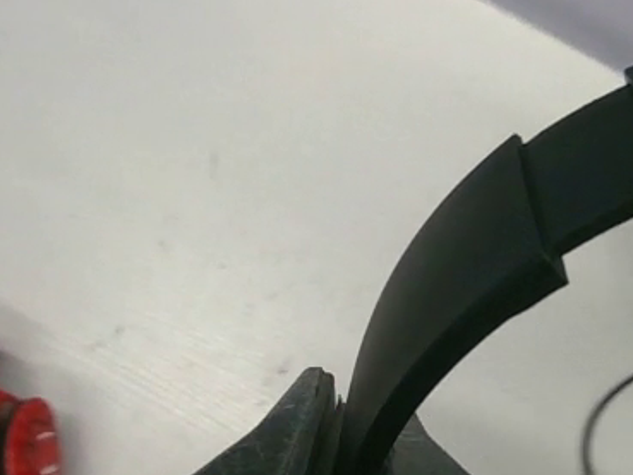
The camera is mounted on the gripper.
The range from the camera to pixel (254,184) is 46.5 cm.
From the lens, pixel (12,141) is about 46.5 cm away.
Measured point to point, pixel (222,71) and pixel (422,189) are 14.7 cm apart.
